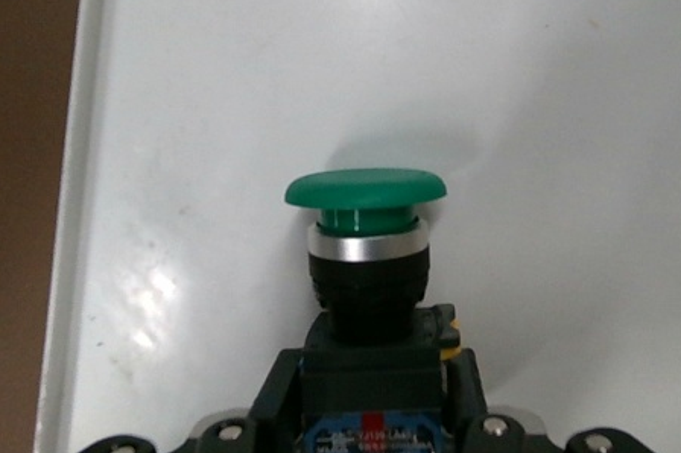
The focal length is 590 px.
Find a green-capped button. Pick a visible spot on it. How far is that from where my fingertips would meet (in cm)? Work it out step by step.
Where the fingertips would meet: at (376, 382), depth: about 16.4 cm
Green-capped button: at (362, 202), depth: about 13.4 cm
Forward = object depth - fingertip depth = 13.4 - 16.4 = -3.0 cm
Right of the fingertips: about -0.1 cm
Down from the fingertips: about -5.2 cm
Straight-line distance = sqrt(forward^2 + right^2 + down^2) = sqrt((-3.0)^2 + (-0.1)^2 + (-5.2)^2) = 6.0 cm
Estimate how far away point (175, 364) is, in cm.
18.2
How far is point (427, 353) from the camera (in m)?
0.133
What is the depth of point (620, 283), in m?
0.181
